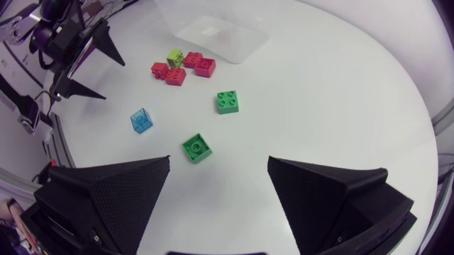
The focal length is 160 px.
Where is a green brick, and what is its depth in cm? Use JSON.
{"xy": [197, 149], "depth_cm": 23.8}
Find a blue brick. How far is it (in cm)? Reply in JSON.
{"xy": [140, 120], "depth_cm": 26.3}
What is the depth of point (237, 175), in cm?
22.2
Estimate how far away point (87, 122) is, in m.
0.31
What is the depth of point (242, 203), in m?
0.20
